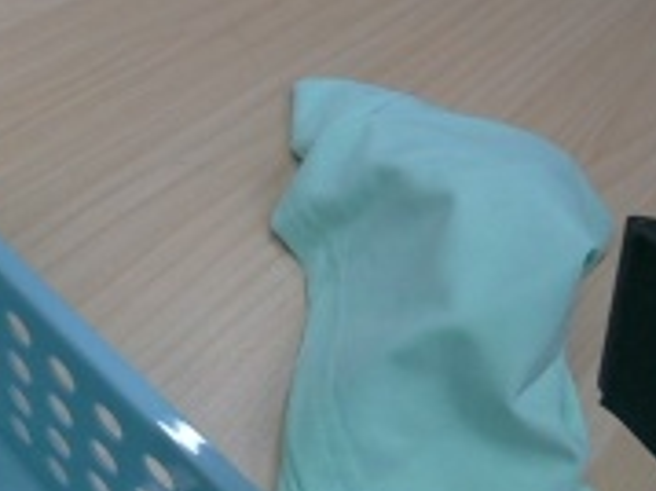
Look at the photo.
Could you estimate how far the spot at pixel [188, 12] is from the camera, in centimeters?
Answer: Roughly 37.6 centimeters.
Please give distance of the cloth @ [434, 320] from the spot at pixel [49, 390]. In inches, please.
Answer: Roughly 4.0 inches in a straight line.
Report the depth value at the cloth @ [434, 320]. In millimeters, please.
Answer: About 222 millimeters from the camera.
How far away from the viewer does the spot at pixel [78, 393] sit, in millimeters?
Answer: 166 millimeters, roughly.
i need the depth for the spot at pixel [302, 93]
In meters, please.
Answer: It's roughly 0.341 meters from the lens.
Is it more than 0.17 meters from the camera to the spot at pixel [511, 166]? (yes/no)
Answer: yes
